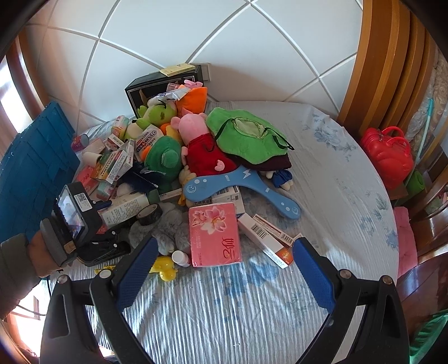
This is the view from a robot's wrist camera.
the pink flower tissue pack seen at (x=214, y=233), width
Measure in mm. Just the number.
90
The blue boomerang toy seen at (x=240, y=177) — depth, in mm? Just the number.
379
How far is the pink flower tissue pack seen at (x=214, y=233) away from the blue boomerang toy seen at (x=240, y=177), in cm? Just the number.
14.1
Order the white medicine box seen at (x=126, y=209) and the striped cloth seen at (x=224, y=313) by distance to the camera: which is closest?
striped cloth
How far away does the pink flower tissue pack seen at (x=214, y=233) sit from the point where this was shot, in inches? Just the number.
12.0
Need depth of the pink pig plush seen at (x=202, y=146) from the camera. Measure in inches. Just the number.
15.0
